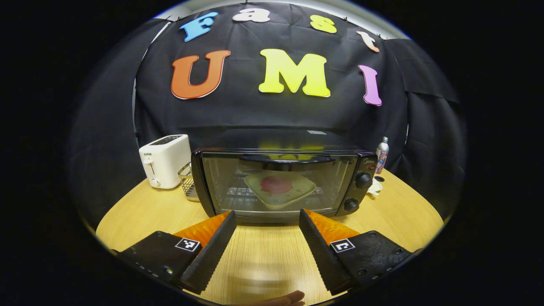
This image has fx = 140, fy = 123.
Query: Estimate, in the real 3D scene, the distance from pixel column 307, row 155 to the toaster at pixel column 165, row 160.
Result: 37.0 cm
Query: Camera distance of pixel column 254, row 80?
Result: 49.4 cm
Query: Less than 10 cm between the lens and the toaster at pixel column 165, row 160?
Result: No
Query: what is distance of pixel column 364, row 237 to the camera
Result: 6.2 cm
